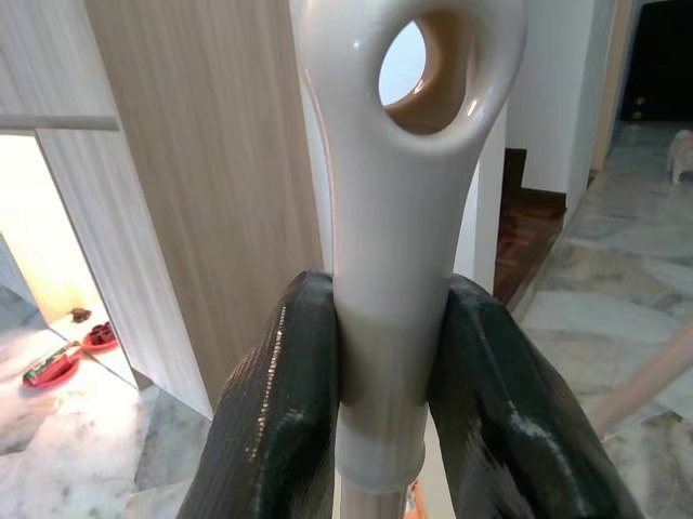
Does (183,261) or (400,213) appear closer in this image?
(400,213)

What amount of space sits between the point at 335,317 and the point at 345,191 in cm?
2.3

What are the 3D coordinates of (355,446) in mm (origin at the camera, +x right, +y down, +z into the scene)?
(1, 40, 93)

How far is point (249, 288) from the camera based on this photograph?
1.031m

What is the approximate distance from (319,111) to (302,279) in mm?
32

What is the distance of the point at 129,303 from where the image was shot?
3.408 feet

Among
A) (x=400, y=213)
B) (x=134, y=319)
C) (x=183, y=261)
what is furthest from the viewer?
(x=134, y=319)

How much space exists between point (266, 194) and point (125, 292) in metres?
0.407

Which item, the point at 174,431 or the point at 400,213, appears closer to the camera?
the point at 400,213

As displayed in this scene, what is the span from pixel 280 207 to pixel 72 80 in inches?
18.60

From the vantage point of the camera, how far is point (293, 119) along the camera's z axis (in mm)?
1030

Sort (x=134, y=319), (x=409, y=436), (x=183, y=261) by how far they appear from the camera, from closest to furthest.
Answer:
(x=409, y=436) → (x=183, y=261) → (x=134, y=319)

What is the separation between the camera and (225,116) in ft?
2.894

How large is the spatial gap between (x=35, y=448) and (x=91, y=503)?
0.299 metres

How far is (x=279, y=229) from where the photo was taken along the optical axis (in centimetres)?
107.1

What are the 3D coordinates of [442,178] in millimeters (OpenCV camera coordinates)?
(13, -11, 63)

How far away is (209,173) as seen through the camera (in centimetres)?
87.9

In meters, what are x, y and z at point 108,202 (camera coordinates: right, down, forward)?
(-0.485, -0.112, 0.873)

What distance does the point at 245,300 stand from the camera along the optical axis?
3.369 feet

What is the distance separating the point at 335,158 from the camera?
65 mm

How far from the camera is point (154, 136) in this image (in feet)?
2.562

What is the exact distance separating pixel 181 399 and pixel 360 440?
1.197 m
